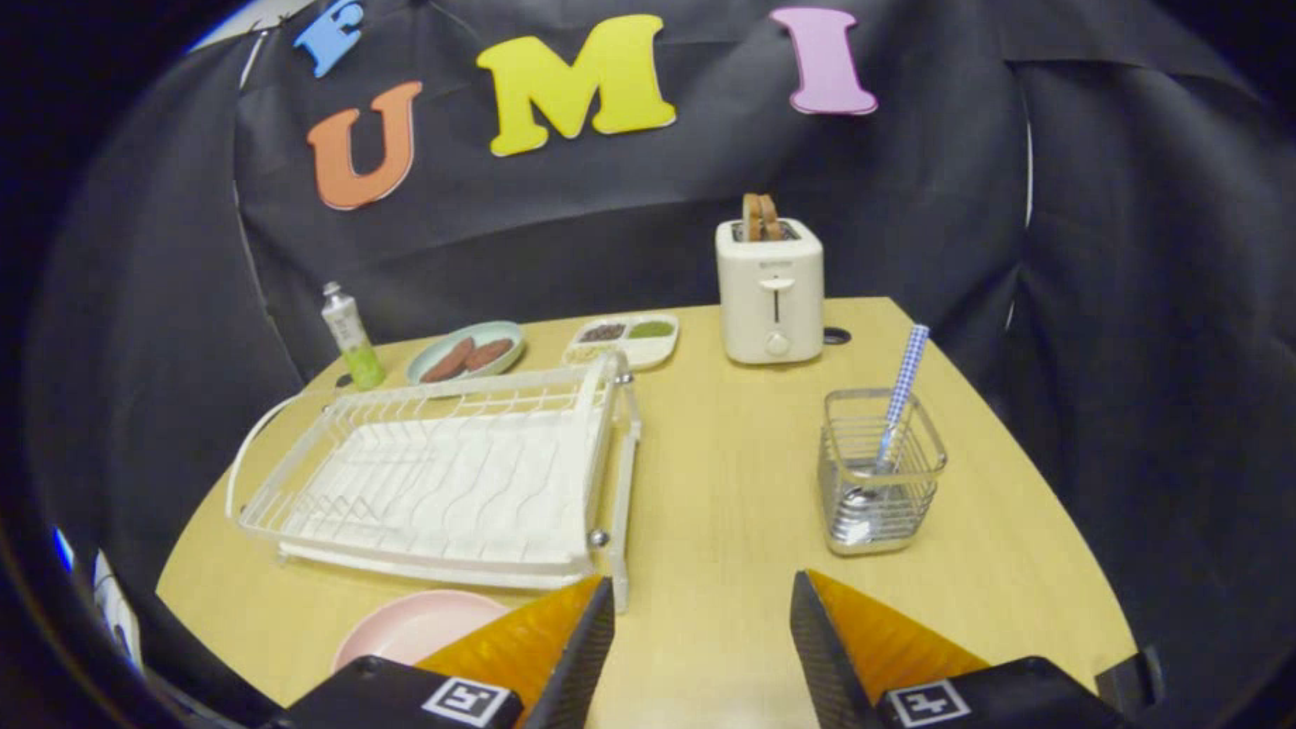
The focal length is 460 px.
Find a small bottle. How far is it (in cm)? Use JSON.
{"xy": [337, 311], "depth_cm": 51.3}
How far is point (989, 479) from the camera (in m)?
0.37
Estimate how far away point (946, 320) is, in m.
0.85
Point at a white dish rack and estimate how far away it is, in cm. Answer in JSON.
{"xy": [436, 483], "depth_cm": 39.8}
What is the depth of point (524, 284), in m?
0.78
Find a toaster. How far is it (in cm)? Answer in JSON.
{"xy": [769, 272], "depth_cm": 48.1}
